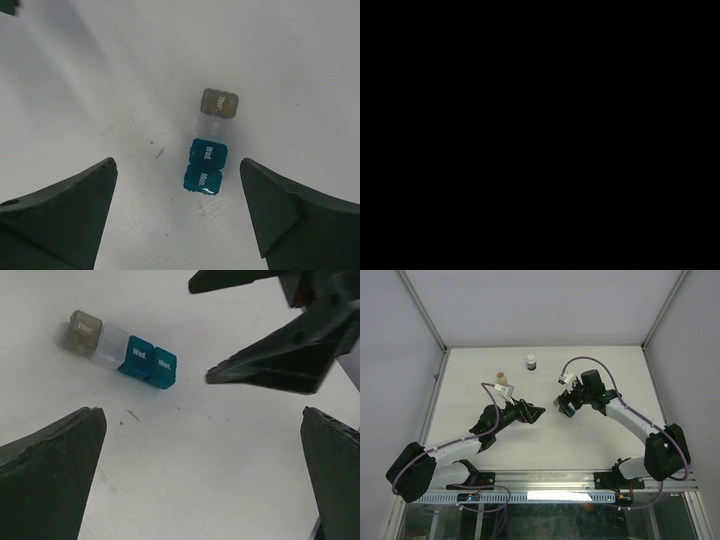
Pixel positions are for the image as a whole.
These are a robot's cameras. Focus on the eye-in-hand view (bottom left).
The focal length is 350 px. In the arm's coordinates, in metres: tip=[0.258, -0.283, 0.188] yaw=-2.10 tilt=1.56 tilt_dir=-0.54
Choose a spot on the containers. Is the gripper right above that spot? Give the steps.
Containers: pixel (122, 348)
Going straight down, the gripper lands at: (62, 509)
Error right in the picture ≈ 0.011 m
Error up in the picture ≈ 0.146 m
Picture right, in the arm's axes = (cos(yaw), sin(yaw)) = (cos(-2.10), sin(-2.10)) = (-0.505, -0.863)
Picture up, in the arm's axes = (-sin(yaw), cos(yaw)) = (0.863, -0.505)
Move = error right · picture right + error up · picture up = 0.011 · (-0.505, -0.863) + 0.146 · (0.863, -0.505) = (0.120, -0.083) m
New position = tip + move = (0.258, -0.283) + (0.120, -0.083) = (0.378, -0.366) m
Length of the move = √(0.120² + (-0.083)²) = 0.146 m
Lined up (within 0.02 m)? 0.146 ≥ 0.02, so no
